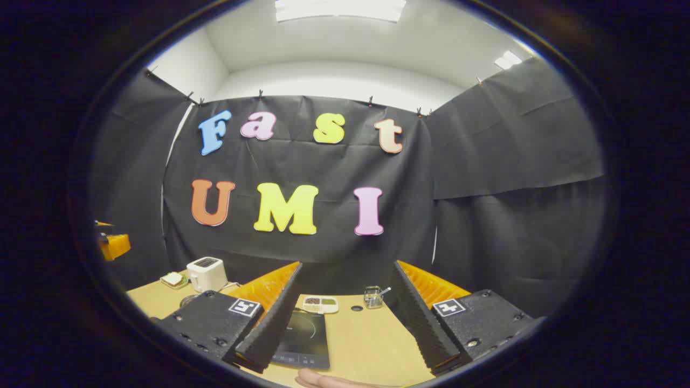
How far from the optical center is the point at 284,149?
3.294 ft

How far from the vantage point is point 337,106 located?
3.672 feet

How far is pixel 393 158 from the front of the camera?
41.75 inches

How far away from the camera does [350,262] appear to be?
93.0 centimetres

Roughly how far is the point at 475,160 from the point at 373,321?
97.3 centimetres

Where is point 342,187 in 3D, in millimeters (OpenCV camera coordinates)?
(-20, -70, 1007)

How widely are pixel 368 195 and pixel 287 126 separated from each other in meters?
0.747

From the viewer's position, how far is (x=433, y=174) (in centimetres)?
103.7

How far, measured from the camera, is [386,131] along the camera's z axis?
109.5cm

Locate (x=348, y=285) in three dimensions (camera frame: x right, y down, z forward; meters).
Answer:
(0.015, 0.586, 0.906)

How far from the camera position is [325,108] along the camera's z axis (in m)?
1.104

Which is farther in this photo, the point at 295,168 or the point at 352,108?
the point at 352,108

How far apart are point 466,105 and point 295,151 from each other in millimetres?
1117

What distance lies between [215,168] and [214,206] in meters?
0.273

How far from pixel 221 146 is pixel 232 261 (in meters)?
0.838

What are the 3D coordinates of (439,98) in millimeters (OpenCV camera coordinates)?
(966, -1166, 1313)

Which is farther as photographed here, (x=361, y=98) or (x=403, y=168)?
(x=361, y=98)

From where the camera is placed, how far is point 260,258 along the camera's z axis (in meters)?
0.864

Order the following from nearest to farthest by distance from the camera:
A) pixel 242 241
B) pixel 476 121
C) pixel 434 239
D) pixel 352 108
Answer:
pixel 476 121 < pixel 242 241 < pixel 434 239 < pixel 352 108

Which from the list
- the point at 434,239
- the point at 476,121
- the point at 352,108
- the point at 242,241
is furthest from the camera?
the point at 352,108

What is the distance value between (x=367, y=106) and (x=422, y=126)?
0.453 meters

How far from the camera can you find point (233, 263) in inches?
31.89
